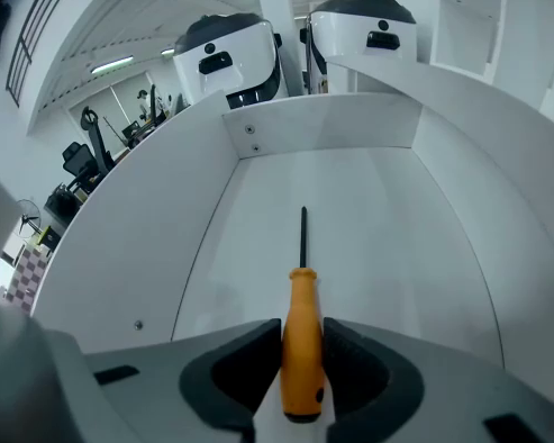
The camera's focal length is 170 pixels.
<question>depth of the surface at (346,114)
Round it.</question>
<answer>8 inches</answer>
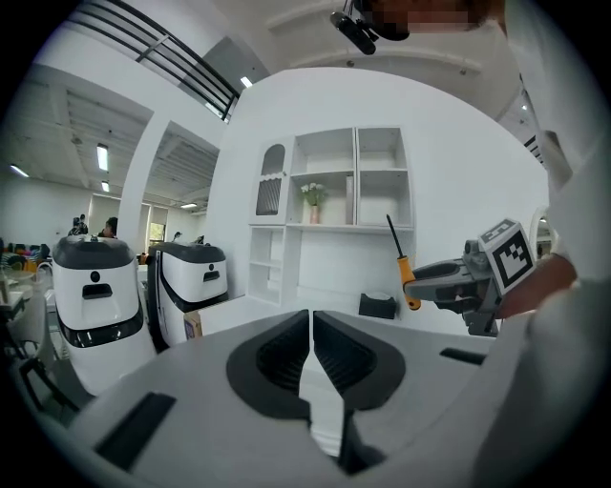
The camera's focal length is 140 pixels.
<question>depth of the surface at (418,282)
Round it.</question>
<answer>7 inches</answer>
